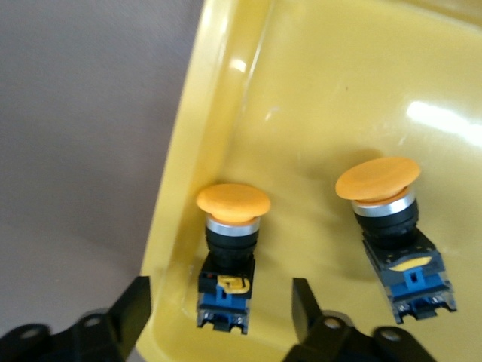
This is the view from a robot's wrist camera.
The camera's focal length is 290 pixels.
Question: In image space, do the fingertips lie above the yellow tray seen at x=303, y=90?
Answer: No.

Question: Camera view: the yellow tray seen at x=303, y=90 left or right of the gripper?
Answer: Right, as far as I can tell.

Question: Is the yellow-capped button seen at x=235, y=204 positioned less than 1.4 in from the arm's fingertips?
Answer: no

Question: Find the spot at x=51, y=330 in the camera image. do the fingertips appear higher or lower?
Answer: In the camera image, the fingertips appear higher than the spot at x=51, y=330.

